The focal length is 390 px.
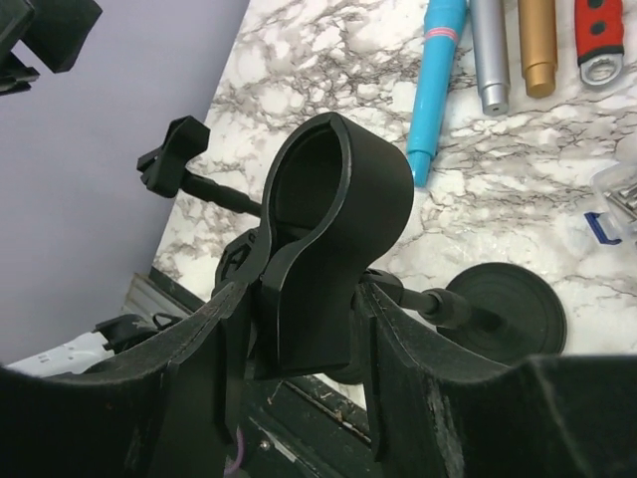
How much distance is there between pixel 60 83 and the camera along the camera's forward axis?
63.3 cm

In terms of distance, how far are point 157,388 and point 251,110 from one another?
676 millimetres

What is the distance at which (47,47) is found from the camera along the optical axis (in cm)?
32.5

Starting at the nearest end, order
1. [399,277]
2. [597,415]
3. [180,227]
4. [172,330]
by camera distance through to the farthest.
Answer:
[597,415] < [172,330] < [399,277] < [180,227]

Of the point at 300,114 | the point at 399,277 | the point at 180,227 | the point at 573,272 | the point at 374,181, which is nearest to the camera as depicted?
the point at 374,181

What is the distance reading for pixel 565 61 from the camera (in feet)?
1.219

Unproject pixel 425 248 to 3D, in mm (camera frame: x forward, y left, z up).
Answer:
(418, -112, -8)

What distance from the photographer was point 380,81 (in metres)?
0.512

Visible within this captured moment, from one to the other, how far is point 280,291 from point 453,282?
286 millimetres

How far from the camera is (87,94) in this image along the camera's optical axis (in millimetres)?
662

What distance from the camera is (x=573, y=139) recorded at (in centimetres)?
35.2

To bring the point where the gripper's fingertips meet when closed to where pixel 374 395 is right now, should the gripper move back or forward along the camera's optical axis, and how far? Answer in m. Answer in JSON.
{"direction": "back", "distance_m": 0.045}

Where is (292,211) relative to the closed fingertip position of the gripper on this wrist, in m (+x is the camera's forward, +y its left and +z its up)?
(0.006, 0.005, 0.031)

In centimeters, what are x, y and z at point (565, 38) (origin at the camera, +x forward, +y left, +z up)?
(37.7, -23.9, 19.8)

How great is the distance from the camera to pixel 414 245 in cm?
42.7

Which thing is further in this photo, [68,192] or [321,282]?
[68,192]

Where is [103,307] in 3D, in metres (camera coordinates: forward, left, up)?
(0.768, 0.432, -0.131)

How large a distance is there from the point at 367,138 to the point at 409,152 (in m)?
0.308

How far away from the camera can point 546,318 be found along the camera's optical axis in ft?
1.044

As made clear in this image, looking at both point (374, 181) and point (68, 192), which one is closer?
point (374, 181)

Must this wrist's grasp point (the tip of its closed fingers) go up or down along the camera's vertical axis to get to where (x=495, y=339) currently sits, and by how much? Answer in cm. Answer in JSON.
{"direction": "down", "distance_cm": 6.5}

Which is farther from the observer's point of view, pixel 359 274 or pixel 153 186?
pixel 153 186

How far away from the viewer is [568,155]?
1.153ft

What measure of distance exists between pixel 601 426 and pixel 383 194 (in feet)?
0.352

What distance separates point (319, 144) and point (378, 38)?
46.2 centimetres

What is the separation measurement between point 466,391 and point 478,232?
371 mm

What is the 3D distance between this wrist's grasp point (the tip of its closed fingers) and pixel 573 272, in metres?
0.284
